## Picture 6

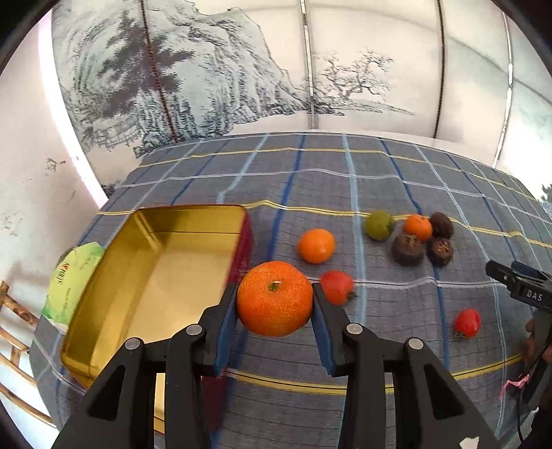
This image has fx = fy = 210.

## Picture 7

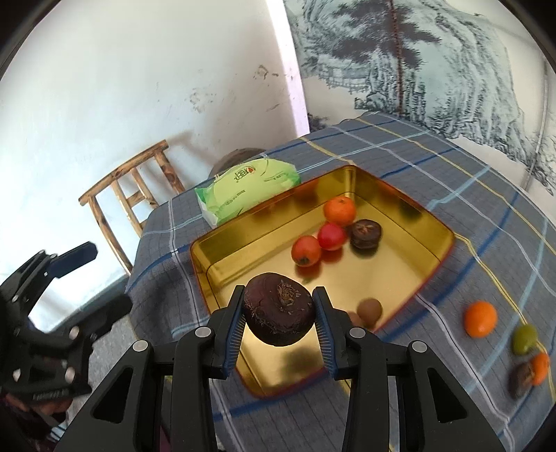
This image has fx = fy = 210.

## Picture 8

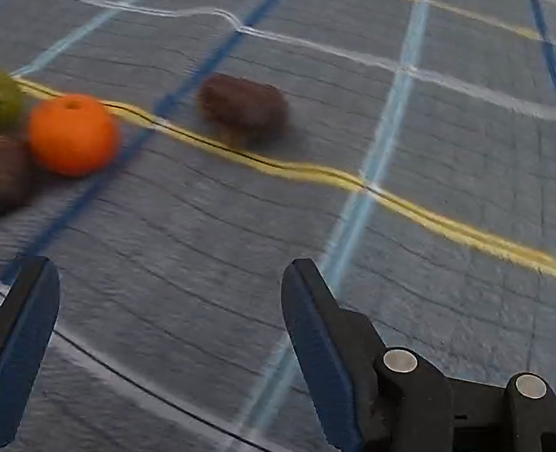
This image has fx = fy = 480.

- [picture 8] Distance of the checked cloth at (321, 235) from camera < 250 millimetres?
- Yes
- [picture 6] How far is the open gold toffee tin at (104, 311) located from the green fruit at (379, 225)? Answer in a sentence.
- The distance from the open gold toffee tin at (104, 311) to the green fruit at (379, 225) is 353 millimetres.
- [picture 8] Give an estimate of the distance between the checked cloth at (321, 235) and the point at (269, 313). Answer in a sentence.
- The checked cloth at (321, 235) and the point at (269, 313) sit about 39 millimetres from each other.
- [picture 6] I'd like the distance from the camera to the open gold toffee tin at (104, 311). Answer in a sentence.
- The camera sees the open gold toffee tin at (104, 311) at a depth of 188 millimetres.
